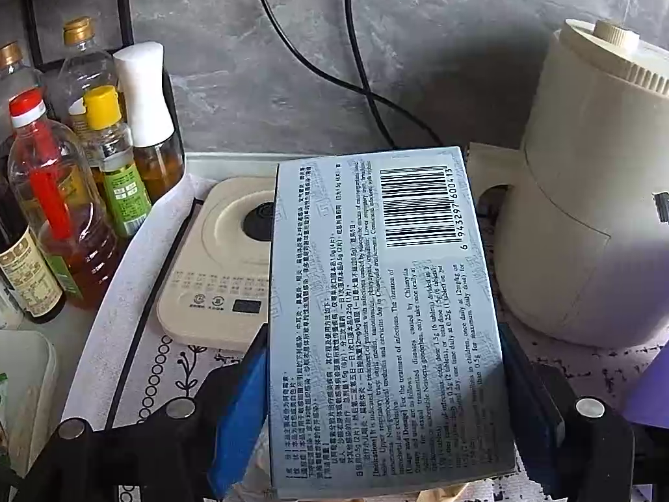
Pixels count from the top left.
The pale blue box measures 6.2 centimeters across.
